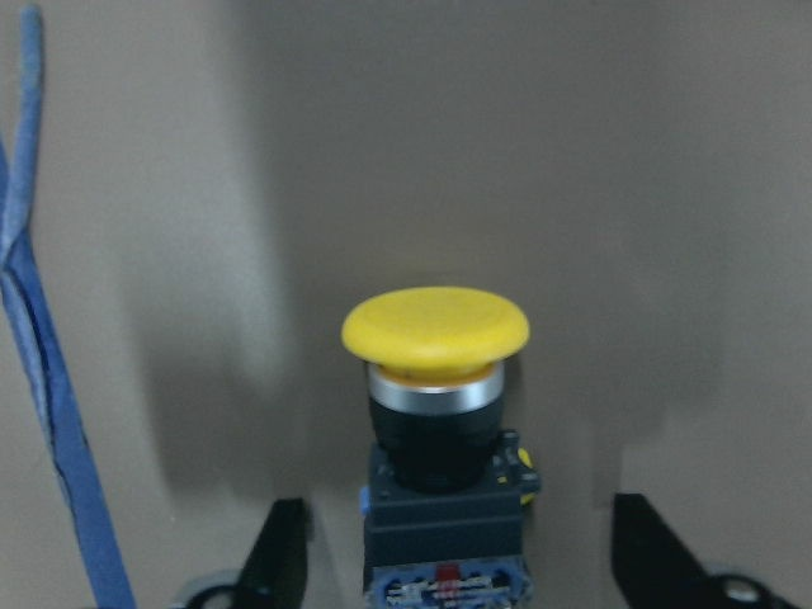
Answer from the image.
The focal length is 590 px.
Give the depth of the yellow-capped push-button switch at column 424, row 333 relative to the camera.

Maybe 122 mm.

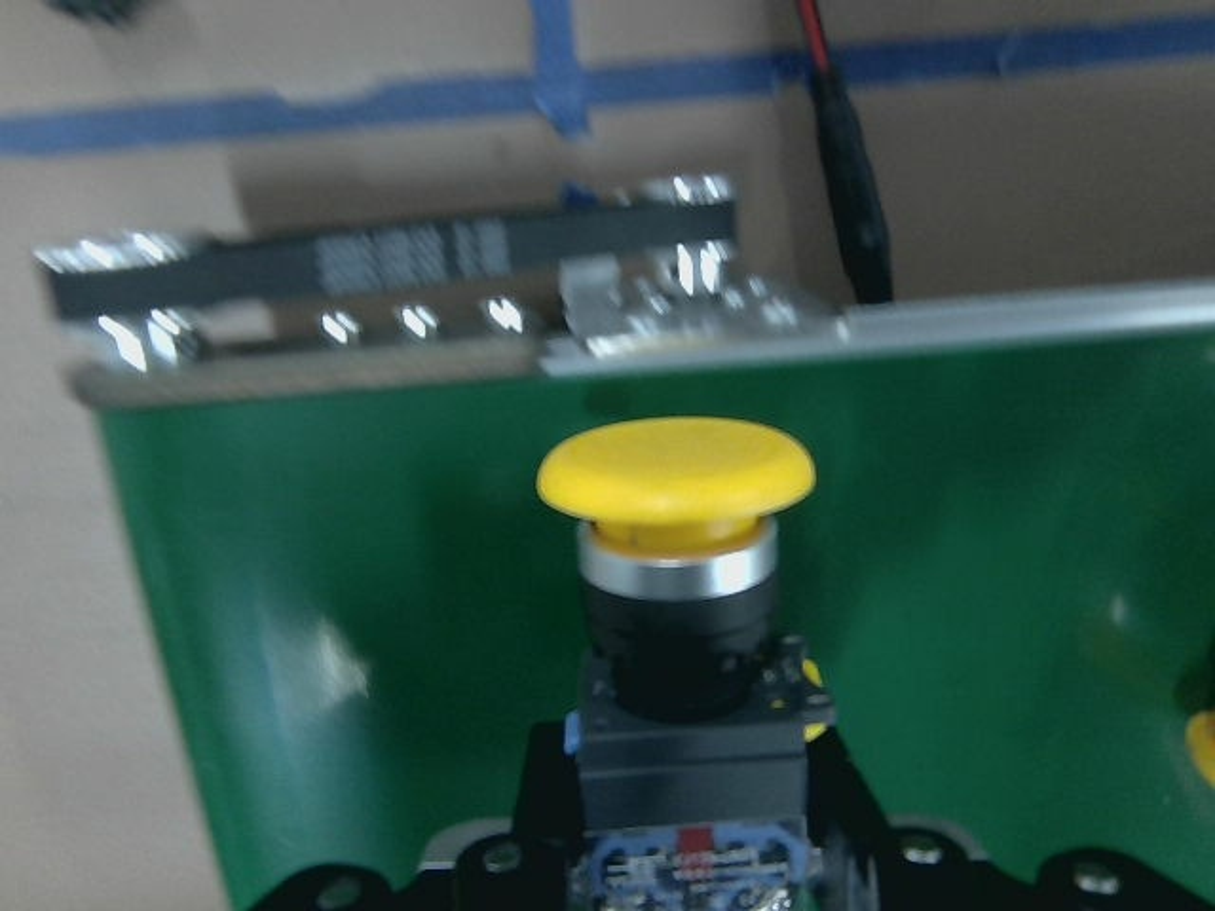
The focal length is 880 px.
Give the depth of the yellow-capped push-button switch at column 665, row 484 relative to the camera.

Maybe 128 mm.

